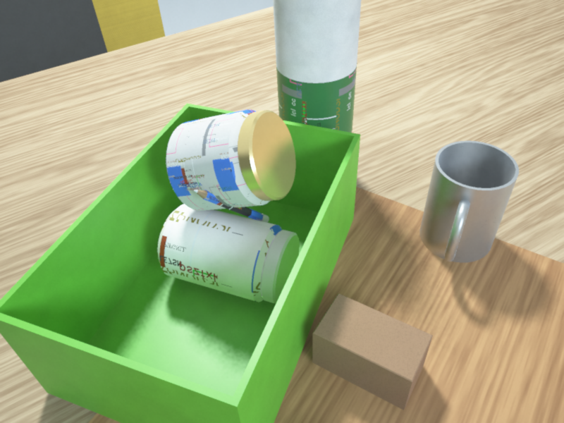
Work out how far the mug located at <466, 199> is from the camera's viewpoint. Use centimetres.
46.9
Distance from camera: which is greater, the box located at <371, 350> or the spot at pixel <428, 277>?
spot at pixel <428, 277>
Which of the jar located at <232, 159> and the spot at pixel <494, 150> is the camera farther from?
spot at pixel <494, 150>
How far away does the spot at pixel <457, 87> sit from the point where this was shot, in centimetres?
78.8
